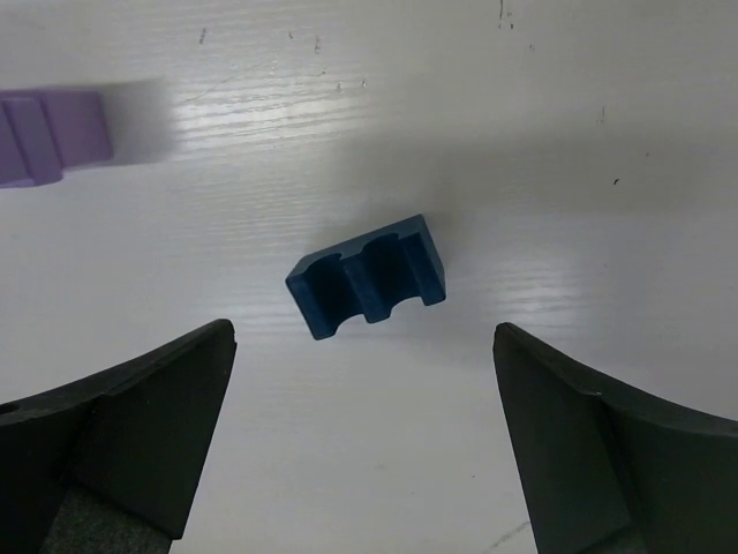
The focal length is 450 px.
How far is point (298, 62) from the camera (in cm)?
17.9
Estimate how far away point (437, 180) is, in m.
0.190
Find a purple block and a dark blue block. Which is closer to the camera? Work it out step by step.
Purple block: at (24, 112), depth ≈ 15.7 cm
Dark blue block: at (388, 266), depth ≈ 19.0 cm
Comparison: 15.7 < 19.0
Closer to the camera: purple block
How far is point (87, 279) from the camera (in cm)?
22.7
